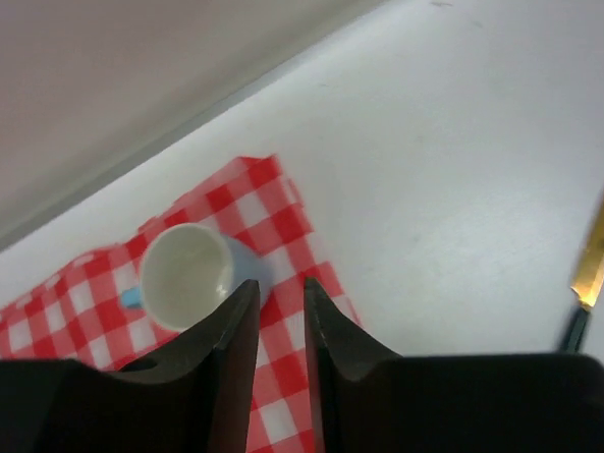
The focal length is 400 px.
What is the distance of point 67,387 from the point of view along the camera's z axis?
1.41 inches

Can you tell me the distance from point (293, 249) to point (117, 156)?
0.252 m

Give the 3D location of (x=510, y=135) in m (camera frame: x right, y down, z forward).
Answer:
(0.179, -0.078, 0.347)

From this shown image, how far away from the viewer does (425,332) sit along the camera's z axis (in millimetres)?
332

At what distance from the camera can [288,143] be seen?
41.6cm

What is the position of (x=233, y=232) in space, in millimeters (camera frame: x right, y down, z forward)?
(-70, 6, 410)

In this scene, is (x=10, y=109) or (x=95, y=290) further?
(x=95, y=290)

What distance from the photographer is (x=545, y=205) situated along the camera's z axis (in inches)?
12.82

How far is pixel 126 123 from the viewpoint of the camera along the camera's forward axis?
43.0cm

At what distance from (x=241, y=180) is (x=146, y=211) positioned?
12.8 cm

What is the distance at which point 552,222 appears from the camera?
321 millimetres

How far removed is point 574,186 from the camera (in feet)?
1.057

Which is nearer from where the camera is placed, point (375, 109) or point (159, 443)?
point (159, 443)

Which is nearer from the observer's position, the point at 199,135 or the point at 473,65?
the point at 473,65

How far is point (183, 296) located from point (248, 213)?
0.121m

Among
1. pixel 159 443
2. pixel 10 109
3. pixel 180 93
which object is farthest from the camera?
pixel 180 93

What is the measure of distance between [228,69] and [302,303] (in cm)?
24.9

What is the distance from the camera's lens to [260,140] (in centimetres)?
42.9

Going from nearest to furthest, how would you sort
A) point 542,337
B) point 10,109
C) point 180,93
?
point 542,337 → point 10,109 → point 180,93

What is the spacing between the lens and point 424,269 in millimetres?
345

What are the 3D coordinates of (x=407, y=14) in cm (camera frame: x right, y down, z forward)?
(10.5, -21.1, 40.4)

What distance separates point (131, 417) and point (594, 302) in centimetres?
34.8

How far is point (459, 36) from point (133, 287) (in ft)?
1.353
